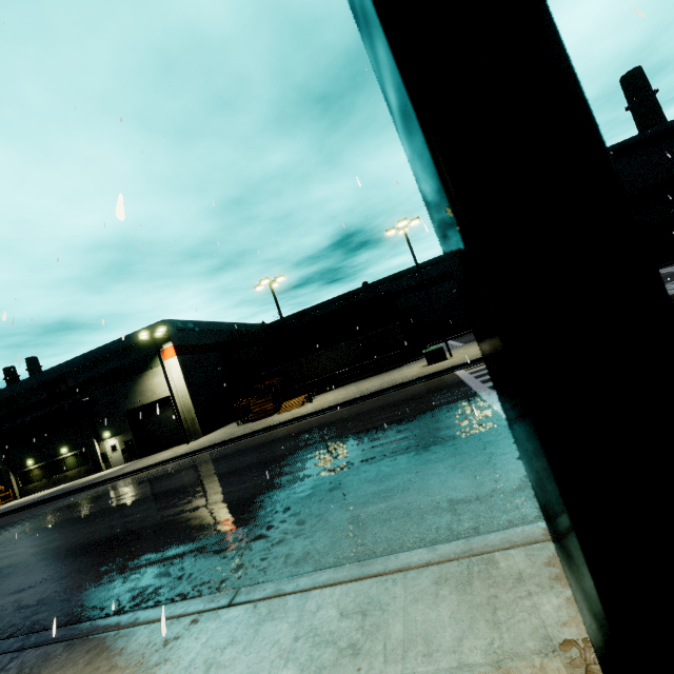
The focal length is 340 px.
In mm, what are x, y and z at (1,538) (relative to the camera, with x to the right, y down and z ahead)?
(-16951, 10192, 17031)

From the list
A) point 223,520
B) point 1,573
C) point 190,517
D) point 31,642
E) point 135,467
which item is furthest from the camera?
point 135,467

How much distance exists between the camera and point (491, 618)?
10.1 feet

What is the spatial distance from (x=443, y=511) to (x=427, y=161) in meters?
6.20

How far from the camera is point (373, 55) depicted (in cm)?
55

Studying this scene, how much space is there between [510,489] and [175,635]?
5269 millimetres

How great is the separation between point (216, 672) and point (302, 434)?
12.7 meters

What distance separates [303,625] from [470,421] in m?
7.08

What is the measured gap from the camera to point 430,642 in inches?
120

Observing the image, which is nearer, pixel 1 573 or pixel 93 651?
pixel 93 651

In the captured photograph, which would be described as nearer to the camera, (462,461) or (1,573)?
(462,461)

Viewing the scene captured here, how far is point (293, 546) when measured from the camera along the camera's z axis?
6160 millimetres

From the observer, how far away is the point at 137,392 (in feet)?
101

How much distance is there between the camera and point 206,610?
468 centimetres

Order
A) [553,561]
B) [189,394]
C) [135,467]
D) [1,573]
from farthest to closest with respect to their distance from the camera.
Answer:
[189,394], [135,467], [1,573], [553,561]

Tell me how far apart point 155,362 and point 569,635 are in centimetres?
3321

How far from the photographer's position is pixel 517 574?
346cm

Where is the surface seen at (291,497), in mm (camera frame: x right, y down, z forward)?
(-1166, 4088, 8578)

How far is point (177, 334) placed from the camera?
31.1m

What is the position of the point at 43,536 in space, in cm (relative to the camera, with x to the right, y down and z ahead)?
(-1231, 838, 1415)

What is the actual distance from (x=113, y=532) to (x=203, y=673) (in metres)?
9.99

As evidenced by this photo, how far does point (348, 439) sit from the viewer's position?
12266mm
